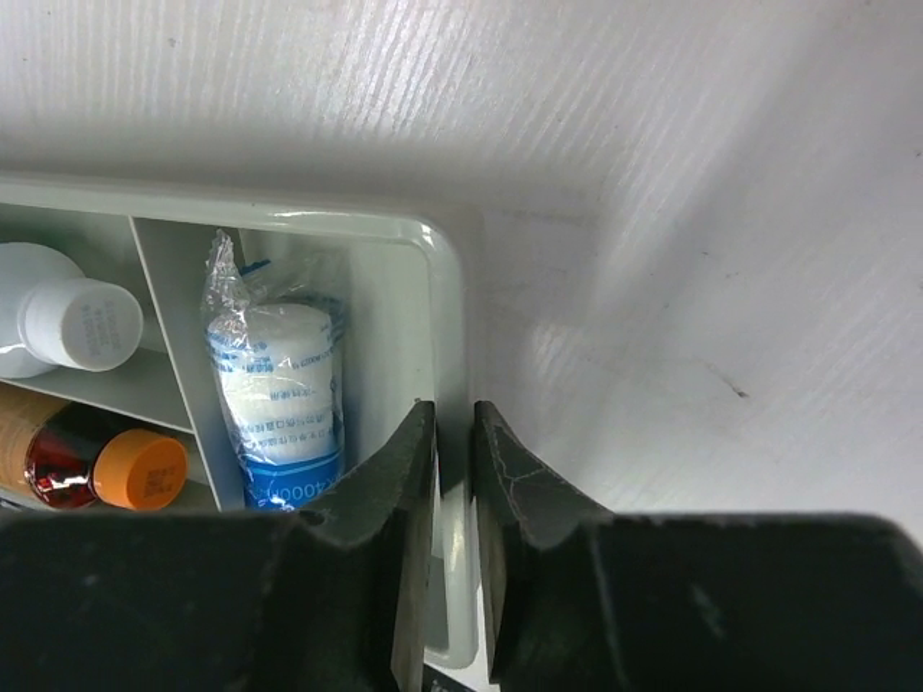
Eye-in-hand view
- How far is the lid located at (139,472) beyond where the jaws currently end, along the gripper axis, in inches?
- 0.4 in
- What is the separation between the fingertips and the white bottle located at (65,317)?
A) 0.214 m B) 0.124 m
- B
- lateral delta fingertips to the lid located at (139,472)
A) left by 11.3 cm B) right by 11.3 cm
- A
